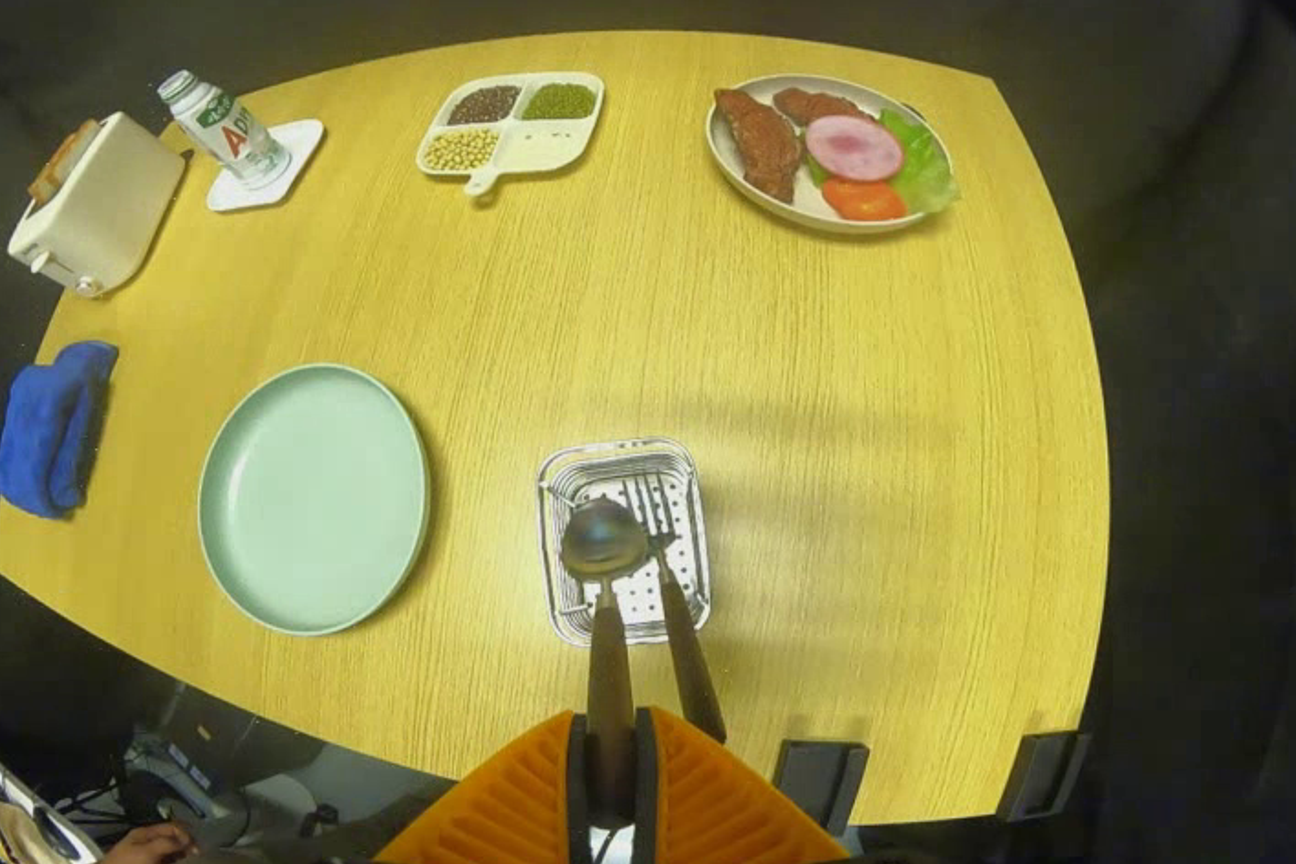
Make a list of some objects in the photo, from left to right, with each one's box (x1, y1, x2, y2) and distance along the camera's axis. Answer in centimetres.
- light green plate: [198, 364, 428, 635]; 40.3 cm
- white divided dish: [416, 71, 606, 198]; 42.8 cm
- plate of food: [707, 73, 957, 234]; 36.4 cm
- red tomato slice: [822, 178, 908, 221]; 36.4 cm

